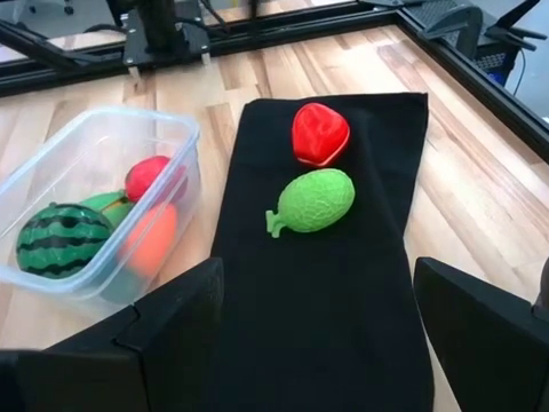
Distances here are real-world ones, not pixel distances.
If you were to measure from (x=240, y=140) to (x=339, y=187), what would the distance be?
154 millimetres

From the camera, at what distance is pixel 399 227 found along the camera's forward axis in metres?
0.319

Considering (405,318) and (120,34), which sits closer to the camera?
(405,318)

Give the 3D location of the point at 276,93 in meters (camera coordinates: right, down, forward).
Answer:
(0.003, -0.147, 0.489)

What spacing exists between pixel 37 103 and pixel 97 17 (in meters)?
2.787

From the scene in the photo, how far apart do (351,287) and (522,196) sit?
0.193 meters

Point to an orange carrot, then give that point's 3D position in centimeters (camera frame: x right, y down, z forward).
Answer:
(156, 239), at (-9.1, 2.6, 29.3)

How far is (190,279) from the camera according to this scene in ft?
0.290

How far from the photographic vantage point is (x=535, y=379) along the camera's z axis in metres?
0.061

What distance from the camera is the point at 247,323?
0.272m

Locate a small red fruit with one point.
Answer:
(146, 177)

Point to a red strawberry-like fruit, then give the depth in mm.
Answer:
(319, 131), 358 mm

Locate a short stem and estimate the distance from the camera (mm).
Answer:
(277, 223), 318 mm

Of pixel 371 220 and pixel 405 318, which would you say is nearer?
pixel 405 318

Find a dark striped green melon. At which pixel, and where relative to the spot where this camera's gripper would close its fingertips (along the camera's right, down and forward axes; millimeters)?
[63, 238], offset (-154, 2, 142)

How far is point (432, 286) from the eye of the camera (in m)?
0.095

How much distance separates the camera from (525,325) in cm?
6.4

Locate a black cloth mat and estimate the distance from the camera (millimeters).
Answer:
(316, 285), 286 millimeters

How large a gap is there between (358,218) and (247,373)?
0.498 ft

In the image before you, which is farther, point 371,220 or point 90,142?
point 90,142

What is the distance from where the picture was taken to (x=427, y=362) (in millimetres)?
239

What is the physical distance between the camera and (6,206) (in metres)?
0.284

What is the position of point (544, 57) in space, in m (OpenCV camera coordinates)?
(1.501, -0.821, 1.989)
